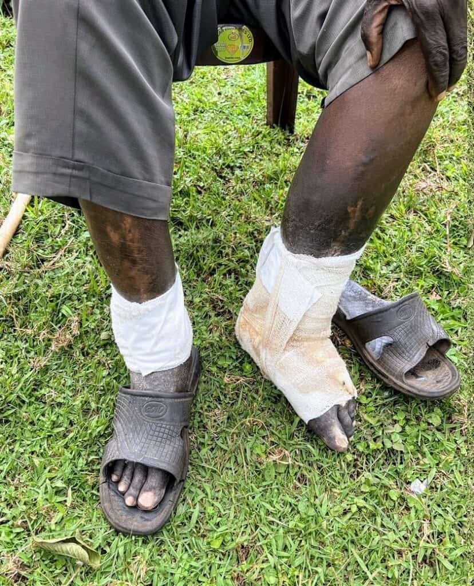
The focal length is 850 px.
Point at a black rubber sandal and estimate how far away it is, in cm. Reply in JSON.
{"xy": [149, 447], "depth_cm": 102.7}
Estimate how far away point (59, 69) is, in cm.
80.7
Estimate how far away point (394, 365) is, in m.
1.107
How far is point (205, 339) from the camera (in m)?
1.178
